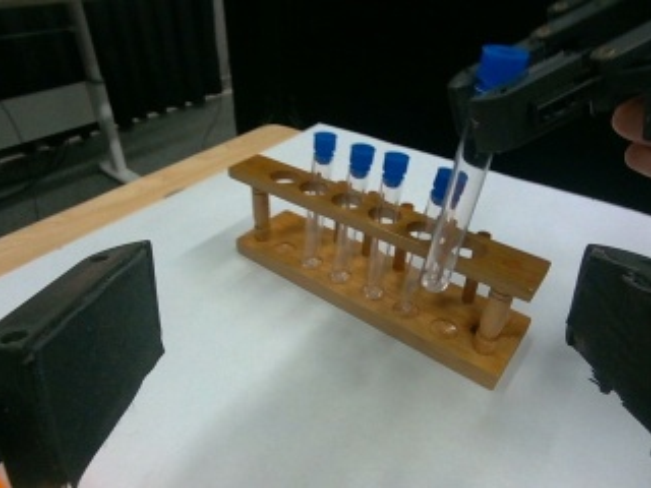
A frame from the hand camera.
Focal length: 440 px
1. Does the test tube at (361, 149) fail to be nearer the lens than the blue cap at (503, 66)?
yes
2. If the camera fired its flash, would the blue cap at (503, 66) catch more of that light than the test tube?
yes
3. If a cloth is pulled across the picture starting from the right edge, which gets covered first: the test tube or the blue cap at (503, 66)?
the blue cap
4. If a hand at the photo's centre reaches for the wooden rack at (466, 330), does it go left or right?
right
